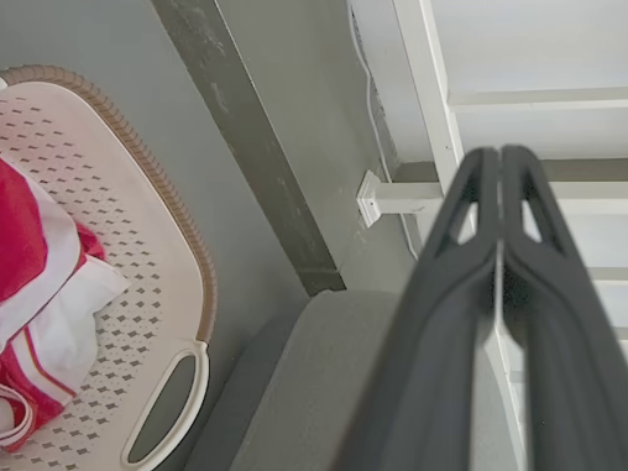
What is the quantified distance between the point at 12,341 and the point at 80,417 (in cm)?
7.9

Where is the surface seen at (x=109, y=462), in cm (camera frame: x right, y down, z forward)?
(-14.1, 16.1, 51.6)

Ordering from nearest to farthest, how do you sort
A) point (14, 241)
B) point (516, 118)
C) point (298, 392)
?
point (14, 241) < point (298, 392) < point (516, 118)

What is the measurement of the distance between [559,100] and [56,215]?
1.954ft

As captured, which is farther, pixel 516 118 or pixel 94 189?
pixel 516 118

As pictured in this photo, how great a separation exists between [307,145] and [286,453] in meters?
0.39

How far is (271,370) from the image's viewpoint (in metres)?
0.77

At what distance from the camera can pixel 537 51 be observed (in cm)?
98.4

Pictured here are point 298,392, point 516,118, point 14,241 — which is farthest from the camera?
point 516,118

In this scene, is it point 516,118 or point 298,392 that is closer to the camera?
point 298,392

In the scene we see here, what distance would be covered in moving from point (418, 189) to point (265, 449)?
0.49m

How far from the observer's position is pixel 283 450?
2.216 ft

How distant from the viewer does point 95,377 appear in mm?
576

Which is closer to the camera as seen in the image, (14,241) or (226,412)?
(14,241)

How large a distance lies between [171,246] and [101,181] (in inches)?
3.22

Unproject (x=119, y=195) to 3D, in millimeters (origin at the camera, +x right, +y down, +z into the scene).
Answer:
(-150, -34, 536)

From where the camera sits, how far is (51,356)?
1.823 feet

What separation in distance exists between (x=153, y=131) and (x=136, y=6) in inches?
5.25

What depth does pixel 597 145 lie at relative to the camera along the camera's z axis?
1.09 metres

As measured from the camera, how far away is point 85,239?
576 millimetres

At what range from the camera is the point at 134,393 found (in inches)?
21.95

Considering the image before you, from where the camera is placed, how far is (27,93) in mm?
443

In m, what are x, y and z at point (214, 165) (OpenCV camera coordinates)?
(-0.120, -0.090, 0.806)
